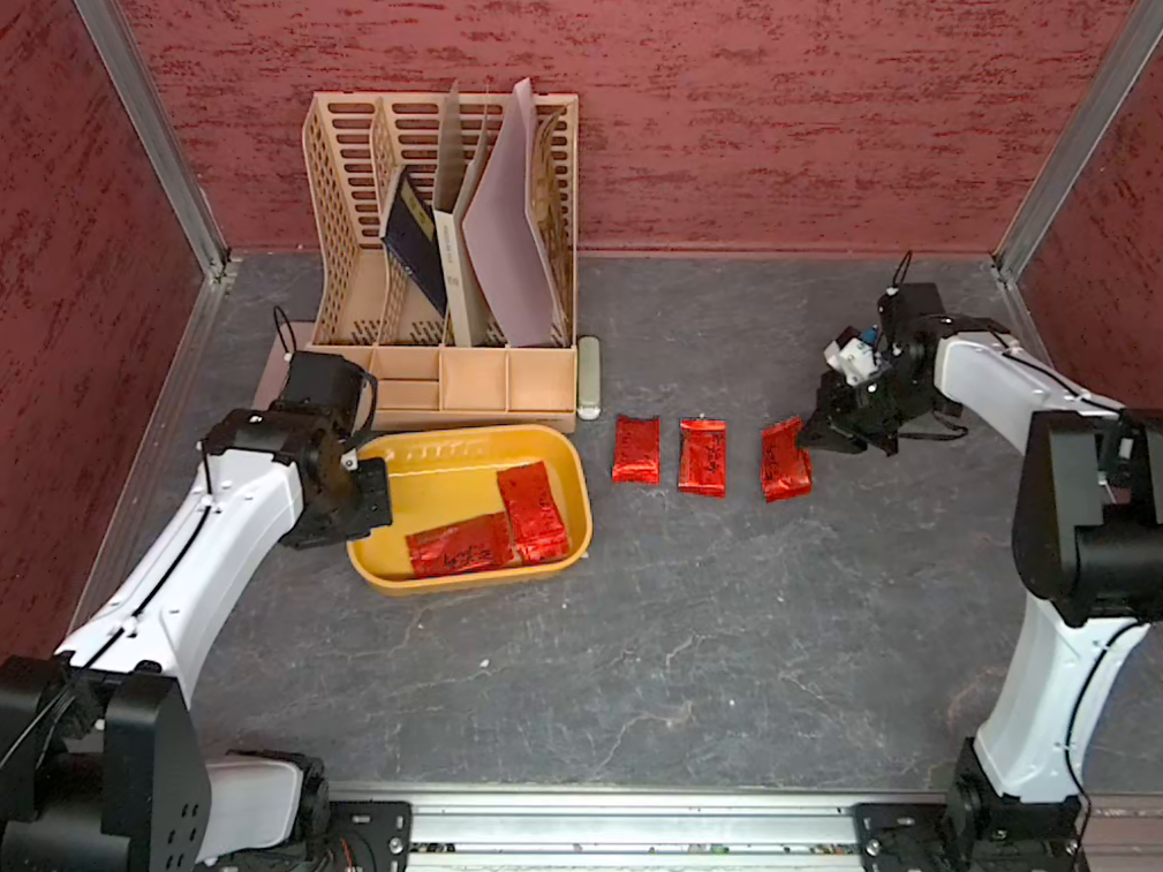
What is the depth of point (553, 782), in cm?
79.2
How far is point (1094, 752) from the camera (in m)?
0.816
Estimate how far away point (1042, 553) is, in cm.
55.8
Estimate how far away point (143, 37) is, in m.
0.999
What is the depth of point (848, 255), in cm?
127.5
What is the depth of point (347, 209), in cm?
114.9
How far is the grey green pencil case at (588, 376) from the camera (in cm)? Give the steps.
Edges: (588, 334), (588, 419)
Physical size ≈ 11.1 cm
Apparent size = 419 − 334 = 85 px
Focal length ≈ 830 px
Distance from the camera = focal length × physical size / apparent size = 830 × 11.1 / 85 = 108.4 cm
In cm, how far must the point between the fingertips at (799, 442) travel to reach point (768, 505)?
8.2
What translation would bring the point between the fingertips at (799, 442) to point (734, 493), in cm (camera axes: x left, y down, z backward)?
7.5, 6.0, -0.4
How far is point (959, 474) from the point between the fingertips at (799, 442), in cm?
20.9
